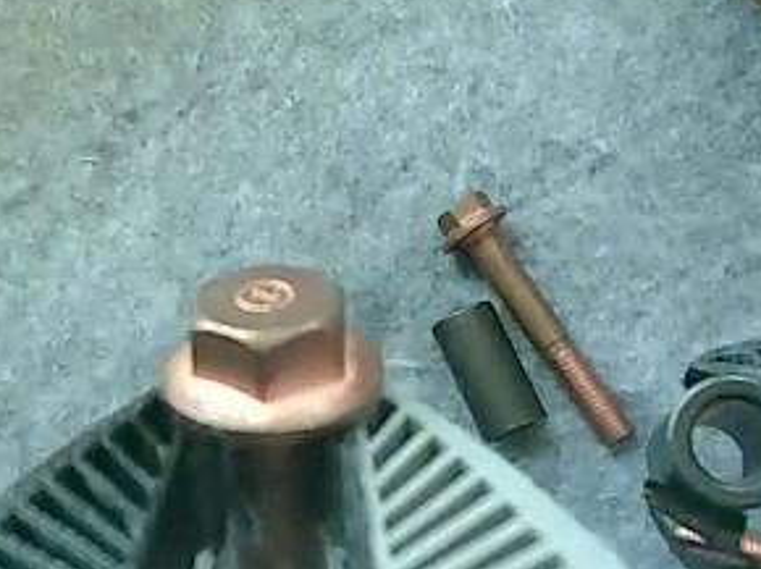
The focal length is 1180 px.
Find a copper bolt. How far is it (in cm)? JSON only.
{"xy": [471, 226], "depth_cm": 31.6}
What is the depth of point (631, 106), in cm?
33.0
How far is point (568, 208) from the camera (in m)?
0.327
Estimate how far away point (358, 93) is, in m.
0.347
